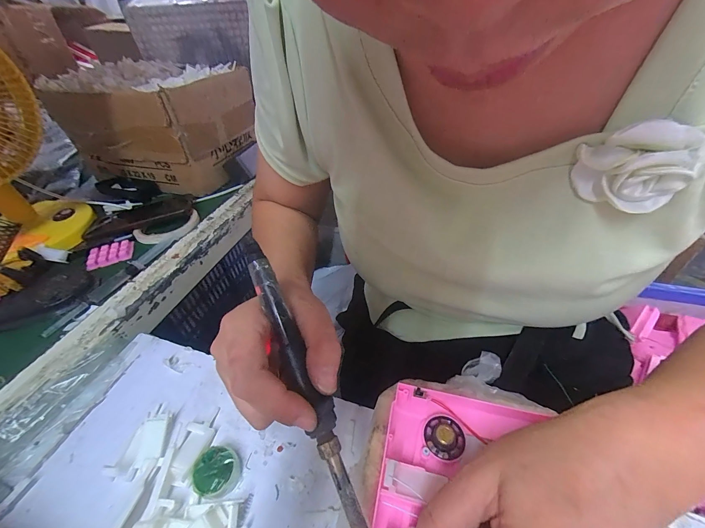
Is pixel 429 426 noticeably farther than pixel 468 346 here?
No

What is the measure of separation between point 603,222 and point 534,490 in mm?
155

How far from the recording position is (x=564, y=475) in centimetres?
13.4

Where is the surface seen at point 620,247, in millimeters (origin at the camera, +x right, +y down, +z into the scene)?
(167, -10, 187)

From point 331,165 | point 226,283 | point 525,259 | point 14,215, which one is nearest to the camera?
point 525,259

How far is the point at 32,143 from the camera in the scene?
44.8 cm

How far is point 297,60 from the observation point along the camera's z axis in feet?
0.74

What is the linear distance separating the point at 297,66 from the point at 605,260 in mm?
254

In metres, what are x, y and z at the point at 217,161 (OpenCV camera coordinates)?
(-0.264, -0.199, 0.585)

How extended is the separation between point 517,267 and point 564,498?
5.25 inches

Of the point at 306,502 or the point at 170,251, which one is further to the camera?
the point at 170,251

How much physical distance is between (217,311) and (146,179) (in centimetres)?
50.2

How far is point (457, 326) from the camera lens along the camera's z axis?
344 mm

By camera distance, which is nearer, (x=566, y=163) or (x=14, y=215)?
(x=566, y=163)

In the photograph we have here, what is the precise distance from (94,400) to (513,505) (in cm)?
35.7

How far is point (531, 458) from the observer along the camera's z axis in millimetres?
143

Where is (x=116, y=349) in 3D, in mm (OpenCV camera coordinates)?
(-257, 94, 327)

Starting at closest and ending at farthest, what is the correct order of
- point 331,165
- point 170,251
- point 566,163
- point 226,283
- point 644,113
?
point 644,113 → point 566,163 → point 331,165 → point 170,251 → point 226,283

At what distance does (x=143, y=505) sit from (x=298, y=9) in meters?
0.37

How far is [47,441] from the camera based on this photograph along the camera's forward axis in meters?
0.26

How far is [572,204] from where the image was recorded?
0.19 meters

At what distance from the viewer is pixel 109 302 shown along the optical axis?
0.37 metres

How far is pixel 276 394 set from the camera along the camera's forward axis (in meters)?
0.16
